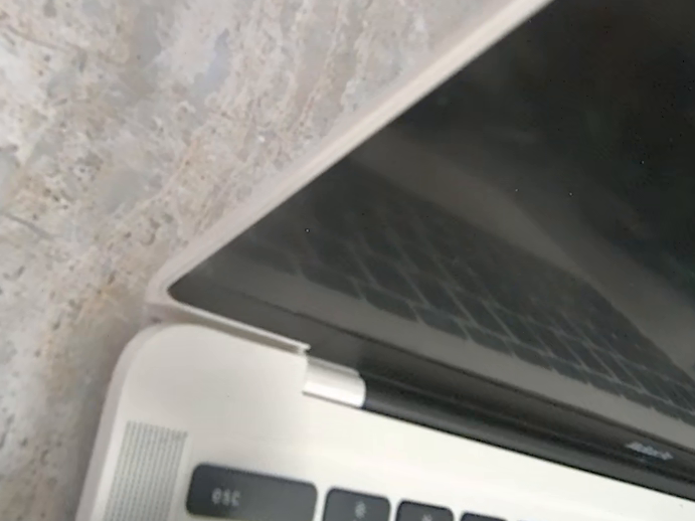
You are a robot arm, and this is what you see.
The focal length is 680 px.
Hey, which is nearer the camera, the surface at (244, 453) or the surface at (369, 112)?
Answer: The surface at (369, 112) is nearer the lens.
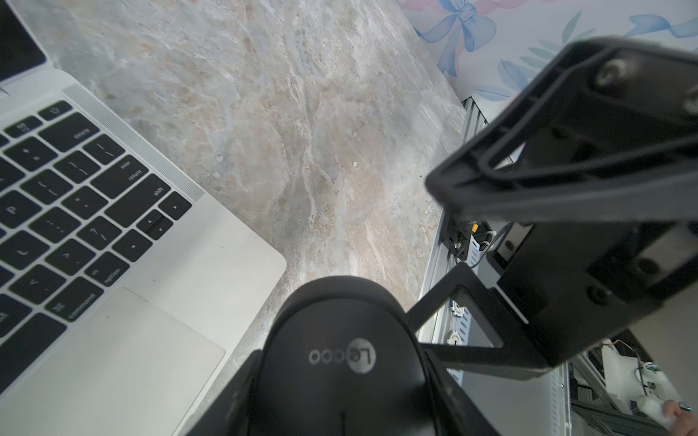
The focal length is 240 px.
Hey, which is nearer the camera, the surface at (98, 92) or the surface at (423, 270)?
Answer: The surface at (98, 92) is nearer the lens.
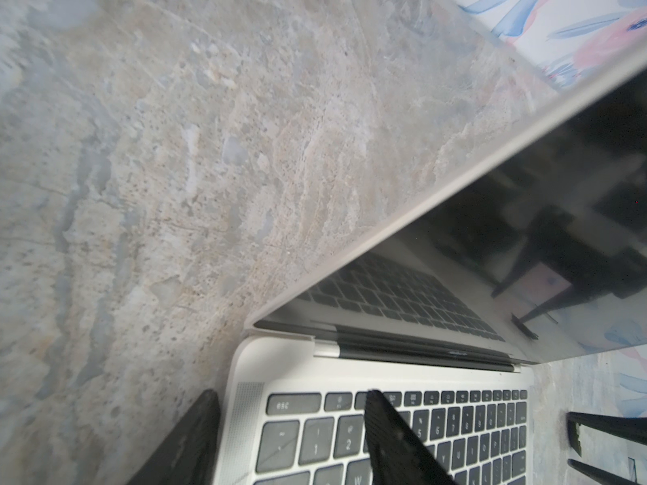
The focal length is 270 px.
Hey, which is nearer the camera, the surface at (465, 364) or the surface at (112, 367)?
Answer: The surface at (112, 367) is nearer the lens.
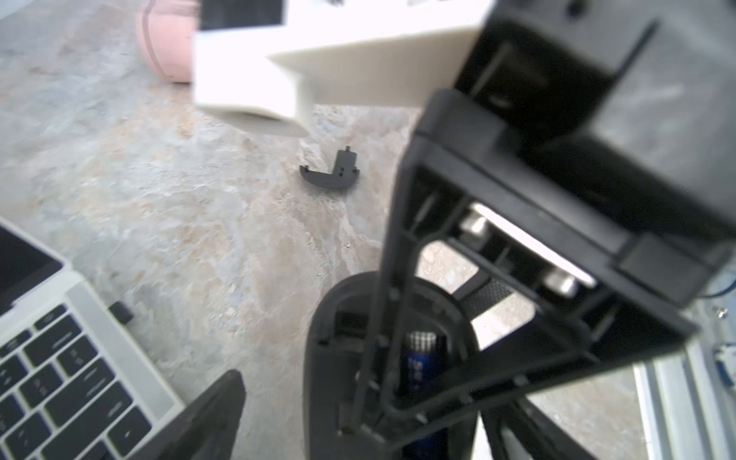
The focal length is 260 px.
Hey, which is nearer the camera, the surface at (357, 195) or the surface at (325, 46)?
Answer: The surface at (325, 46) is nearer the lens.
